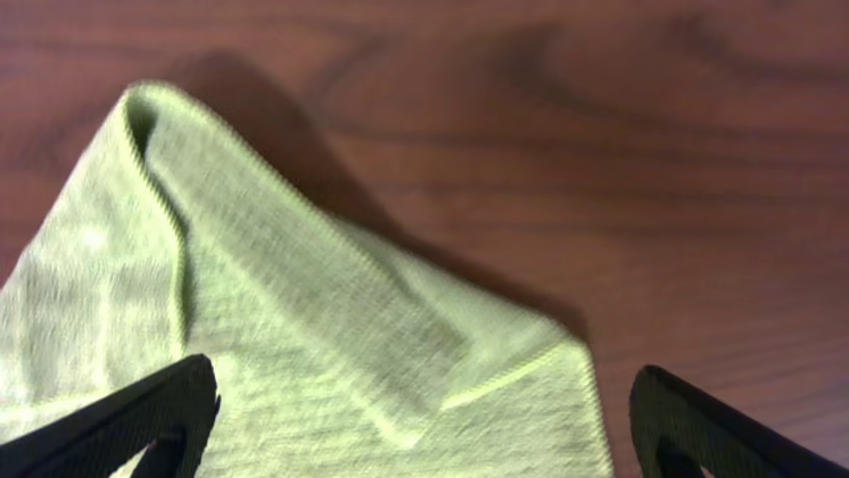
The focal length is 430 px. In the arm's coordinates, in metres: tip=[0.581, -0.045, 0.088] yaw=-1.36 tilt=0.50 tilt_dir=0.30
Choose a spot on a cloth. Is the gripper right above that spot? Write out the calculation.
Cloth: pixel (393, 376)
Going straight down, the gripper lands at: (432, 333)
Gap right in the image ≈ -0.016 m
Gap up in the image ≈ -0.019 m
Image right, in the arm's axes = (cos(yaw), sin(yaw)) = (cos(-1.36), sin(-1.36)) = (0.209, -0.978)
Image up, in the arm's axes = (-sin(yaw), cos(yaw)) = (0.978, 0.209)
Move = gap right × image right + gap up × image up = -0.016 × (0.209, -0.978) + (-0.019) × (0.978, 0.209) = (-0.022, 0.012) m
Target = tip + move = (0.581, -0.045) + (-0.022, 0.012) = (0.559, -0.033) m
Distance to move = √((-0.022)² + 0.012²) = 0.025 m
Lined up (within 0.02 m)? 0.025 ≥ 0.02, so no
